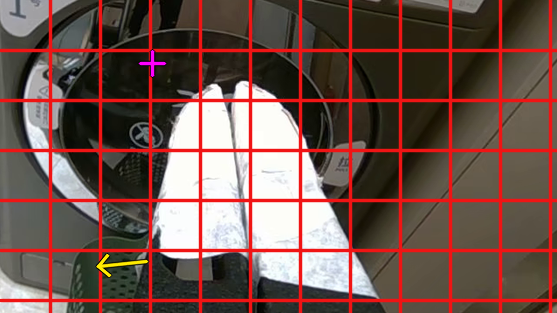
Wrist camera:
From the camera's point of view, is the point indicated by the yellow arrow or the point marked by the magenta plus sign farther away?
The point indicated by the yellow arrow
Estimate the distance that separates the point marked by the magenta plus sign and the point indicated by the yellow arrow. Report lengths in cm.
44.5 centimetres
